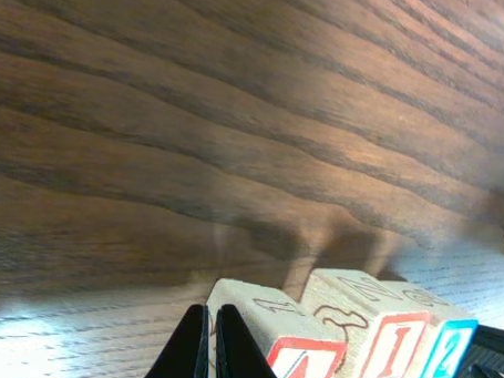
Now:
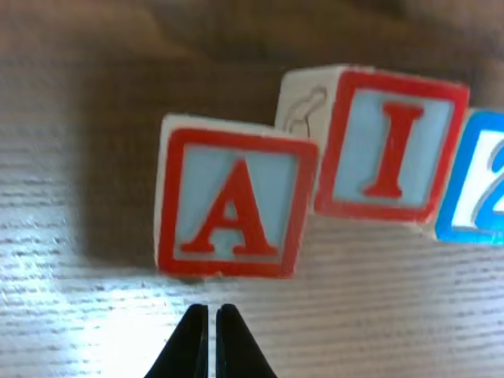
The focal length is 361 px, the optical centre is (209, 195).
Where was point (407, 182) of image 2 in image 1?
[395, 366]
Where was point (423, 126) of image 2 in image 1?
[408, 336]
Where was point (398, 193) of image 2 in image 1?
[390, 373]
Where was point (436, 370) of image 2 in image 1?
out of view
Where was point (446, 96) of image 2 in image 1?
[421, 319]
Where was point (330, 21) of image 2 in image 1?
[346, 234]
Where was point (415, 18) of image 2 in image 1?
[388, 230]
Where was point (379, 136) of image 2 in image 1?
[390, 346]
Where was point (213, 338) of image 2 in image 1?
out of view
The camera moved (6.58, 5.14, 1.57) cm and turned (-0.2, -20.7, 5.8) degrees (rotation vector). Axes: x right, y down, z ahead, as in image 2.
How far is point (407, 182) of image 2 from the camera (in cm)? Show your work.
Match in image 1: (395, 366)
Lens distortion: small
Without the rotation = (395, 366) rotated by (0.2, 20.7, -5.8) degrees = (634, 388)
Parallax in x = 634 - 407 = 227 px
Pixels from centre = 634 - 209 = 425 px
Depth = (focal length · move right - pixels from centre · move ahead) / parallax = (361 · 6.58 - 425 · 1.57) / 227 = (2375.38 - 667.25) / 227 = 1708.13 / 227 = 7.5 cm
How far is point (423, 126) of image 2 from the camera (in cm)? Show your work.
Match in image 1: (408, 336)
Lens distortion: small
Without the rotation = (408, 336) rotated by (0.2, 20.7, -5.8) degrees = (653, 349)
Parallax in x = 653 - 423 = 230 px
Pixels from centre = 653 - 209 = 444 px
Depth = (focal length · move right - pixels from centre · move ahead) / parallax = (361 · 6.58 - 444 · 1.57) / 230 = (2375.38 - 697.08) / 230 = 1678.3 / 230 = 7.3 cm
